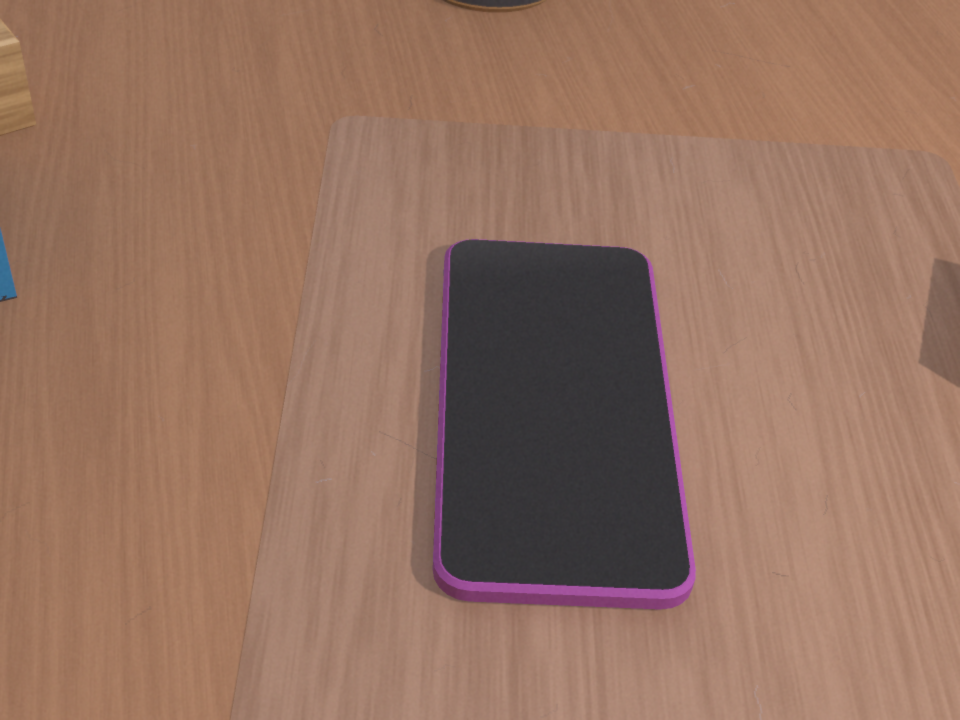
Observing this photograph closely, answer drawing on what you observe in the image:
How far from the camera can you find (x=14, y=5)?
0.580 m

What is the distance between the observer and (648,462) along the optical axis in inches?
15.59

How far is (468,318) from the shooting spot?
1.436 feet

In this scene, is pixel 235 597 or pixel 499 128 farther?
pixel 499 128

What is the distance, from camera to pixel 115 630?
1.152 ft

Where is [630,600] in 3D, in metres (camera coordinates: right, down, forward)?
(0.042, 0.067, 0.363)

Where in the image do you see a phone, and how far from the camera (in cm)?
(557, 431), 40.3 cm

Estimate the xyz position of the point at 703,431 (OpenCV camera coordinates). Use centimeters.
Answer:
(7.2, 2.3, 41.8)

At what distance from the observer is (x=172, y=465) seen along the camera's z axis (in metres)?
0.394

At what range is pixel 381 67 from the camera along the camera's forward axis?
0.563 metres

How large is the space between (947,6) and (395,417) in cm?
38.8

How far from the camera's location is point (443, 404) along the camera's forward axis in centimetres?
40.9

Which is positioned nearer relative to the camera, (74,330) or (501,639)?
(501,639)

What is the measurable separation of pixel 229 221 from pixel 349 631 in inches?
7.31

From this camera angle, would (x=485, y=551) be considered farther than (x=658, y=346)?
No

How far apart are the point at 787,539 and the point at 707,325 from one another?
0.310 ft

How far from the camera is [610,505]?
15.07 inches

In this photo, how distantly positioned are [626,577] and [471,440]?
66mm
